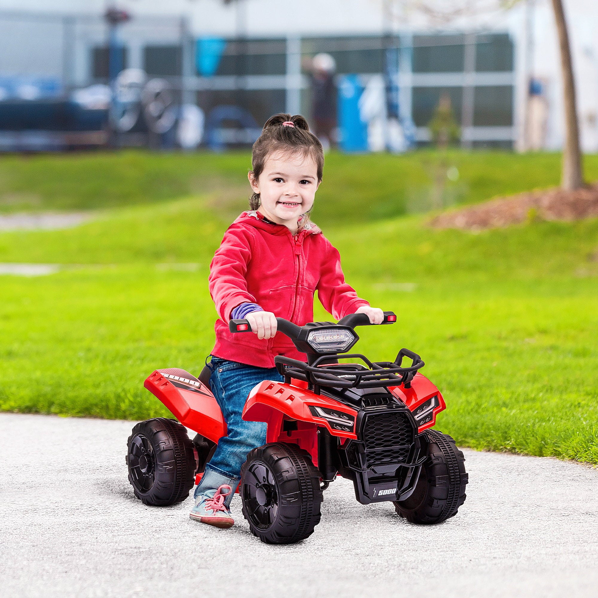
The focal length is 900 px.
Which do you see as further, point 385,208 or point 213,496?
point 385,208

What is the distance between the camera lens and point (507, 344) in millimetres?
6984

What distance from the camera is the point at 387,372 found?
3221 mm

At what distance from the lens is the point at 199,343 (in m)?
6.98

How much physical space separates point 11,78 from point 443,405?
22.3m

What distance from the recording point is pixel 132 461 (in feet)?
12.3

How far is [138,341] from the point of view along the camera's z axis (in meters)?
7.23

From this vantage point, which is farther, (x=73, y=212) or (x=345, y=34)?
(x=345, y=34)

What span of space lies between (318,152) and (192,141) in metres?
21.7

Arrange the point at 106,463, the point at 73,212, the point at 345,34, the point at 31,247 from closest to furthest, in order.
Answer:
1. the point at 106,463
2. the point at 31,247
3. the point at 73,212
4. the point at 345,34

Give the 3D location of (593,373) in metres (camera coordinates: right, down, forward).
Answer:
(1.93, 0.49, 5.90)

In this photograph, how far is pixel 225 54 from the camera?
26.6 m

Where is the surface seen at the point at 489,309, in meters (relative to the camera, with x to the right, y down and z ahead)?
(1.82, 0.10, 8.60)

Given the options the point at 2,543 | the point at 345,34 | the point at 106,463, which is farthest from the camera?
the point at 345,34

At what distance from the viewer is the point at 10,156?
74.5ft

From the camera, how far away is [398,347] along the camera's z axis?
6.93m

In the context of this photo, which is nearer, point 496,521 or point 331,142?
point 496,521

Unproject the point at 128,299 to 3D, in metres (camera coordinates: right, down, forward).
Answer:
(-1.73, 0.00, 9.17)

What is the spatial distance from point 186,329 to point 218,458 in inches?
165

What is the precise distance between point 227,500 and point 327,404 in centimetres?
64

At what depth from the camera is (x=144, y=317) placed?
805 cm

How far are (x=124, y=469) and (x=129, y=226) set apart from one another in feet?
37.1

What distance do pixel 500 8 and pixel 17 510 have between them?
12.1 m
